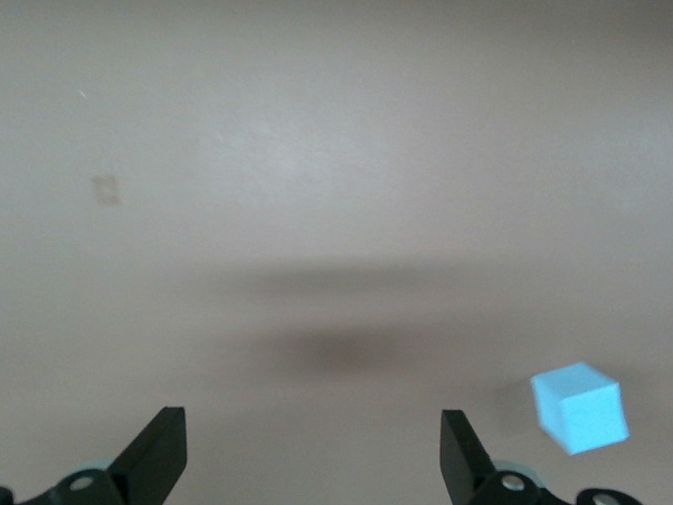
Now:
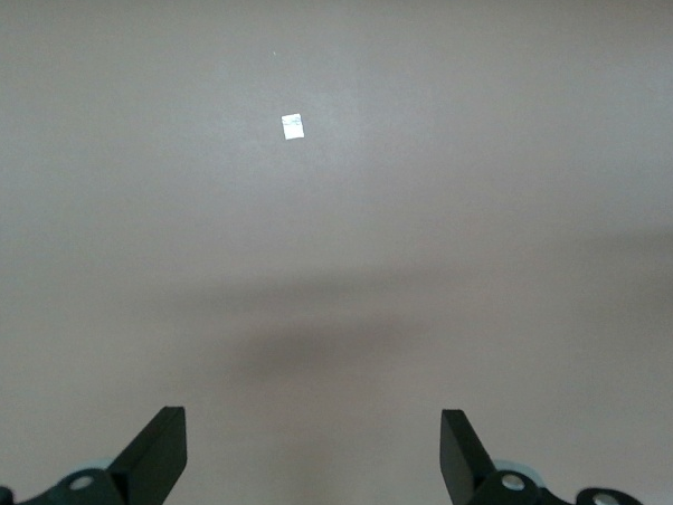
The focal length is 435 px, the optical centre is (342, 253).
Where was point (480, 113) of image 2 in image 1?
[357, 195]
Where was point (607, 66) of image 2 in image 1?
[527, 144]
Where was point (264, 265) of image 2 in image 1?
[70, 375]
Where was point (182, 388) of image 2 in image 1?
out of view
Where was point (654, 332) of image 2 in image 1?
[586, 479]
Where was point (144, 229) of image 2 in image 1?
out of view
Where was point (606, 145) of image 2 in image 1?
[525, 244]
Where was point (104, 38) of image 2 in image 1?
out of view
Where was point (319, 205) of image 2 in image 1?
[143, 302]
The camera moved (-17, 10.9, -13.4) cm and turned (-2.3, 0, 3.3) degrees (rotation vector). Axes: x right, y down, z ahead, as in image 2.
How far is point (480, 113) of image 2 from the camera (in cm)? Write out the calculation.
In image 1: (357, 195)
Lens distortion: small
Without the rotation = (357, 195) rotated by (2.3, 0, -3.3) degrees = (353, 176)
Parallax in x = 353 − 480 = -127 px
Pixels from centre = 353 − 342 = 11 px
Depth = (focal length × move right − pixels from centre × move ahead) ÷ parallax = (435 × (-17) − 11 × (-13.4)) ÷ (-127) = (-7395 − (-147.4)) ÷ (-127) = -7247.6 ÷ (-127) = 57.1 cm
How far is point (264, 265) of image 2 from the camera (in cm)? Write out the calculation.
In image 1: (70, 375)
Lens distortion: small
Without the rotation = (70, 375) rotated by (2.3, 0, -3.3) degrees = (80, 372)
Parallax in x = 80 − 264 = -184 px
Pixels from centre = 80 − 342 = -262 px
Depth = (focal length × move right − pixels from centre × move ahead) ÷ parallax = (435 × (-17) − (-262) × (-13.4)) ÷ (-184) = (-7395 − 3510.8) ÷ (-184) = -10905.8 ÷ (-184) = 59.3 cm
